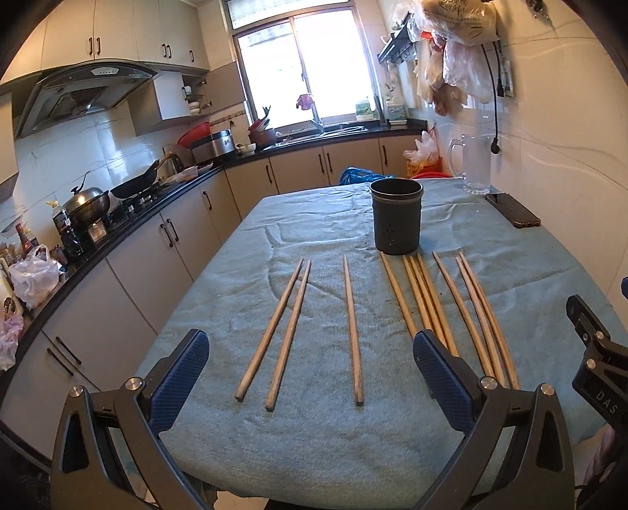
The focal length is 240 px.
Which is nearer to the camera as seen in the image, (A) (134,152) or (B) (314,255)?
(B) (314,255)

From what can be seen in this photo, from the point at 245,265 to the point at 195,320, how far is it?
0.461 feet

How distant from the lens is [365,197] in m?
0.581

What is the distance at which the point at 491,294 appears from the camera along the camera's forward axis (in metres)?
0.244

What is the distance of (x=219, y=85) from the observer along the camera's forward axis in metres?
1.627

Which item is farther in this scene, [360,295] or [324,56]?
[324,56]

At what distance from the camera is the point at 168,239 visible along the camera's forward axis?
1032 millimetres

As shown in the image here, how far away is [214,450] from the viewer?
154 mm

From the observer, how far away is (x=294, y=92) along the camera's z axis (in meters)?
1.747

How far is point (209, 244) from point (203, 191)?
1.097 ft

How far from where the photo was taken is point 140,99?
3.537 ft

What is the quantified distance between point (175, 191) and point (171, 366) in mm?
1313

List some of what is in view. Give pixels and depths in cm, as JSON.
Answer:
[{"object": "chopsticks", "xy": [353, 329], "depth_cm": 25.2}, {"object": "cloth-covered worktop", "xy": [314, 439], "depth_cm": 15.8}, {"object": "dark holder cup", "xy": [397, 219], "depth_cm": 32.3}]

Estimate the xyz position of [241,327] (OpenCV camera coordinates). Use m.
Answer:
(-0.089, 0.083, 0.290)

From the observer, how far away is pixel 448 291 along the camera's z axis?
269mm

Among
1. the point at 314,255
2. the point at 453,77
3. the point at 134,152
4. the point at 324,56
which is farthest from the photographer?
the point at 324,56

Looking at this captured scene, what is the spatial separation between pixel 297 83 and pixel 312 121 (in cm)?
46.7

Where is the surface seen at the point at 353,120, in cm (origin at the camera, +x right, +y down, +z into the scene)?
(35.4, -121.4, 180.4)
